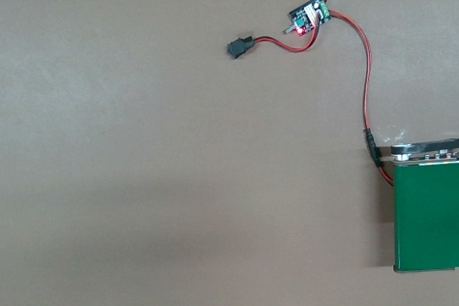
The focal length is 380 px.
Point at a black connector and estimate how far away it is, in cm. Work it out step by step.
Pixel: (239, 46)
Opposite edges: (230, 53), (252, 38)
Size in the image = sqrt((252 - 230)**2 + (53 - 38)**2) = 27 px
Real size ~ 3.8 cm
Depth = focal length * real size / size in the image = 380 * 3.8 / 27 = 53.5 cm
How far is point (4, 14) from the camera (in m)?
0.528
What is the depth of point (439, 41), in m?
0.526
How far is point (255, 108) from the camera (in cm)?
54.9
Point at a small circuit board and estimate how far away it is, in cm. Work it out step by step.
Pixel: (310, 15)
Opposite edges: (288, 27), (327, 6)
Size in the image = sqrt((327 - 288)**2 + (27 - 6)**2) = 44 px
Real size ~ 5.8 cm
Depth = focal length * real size / size in the image = 380 * 5.8 / 44 = 50.1 cm
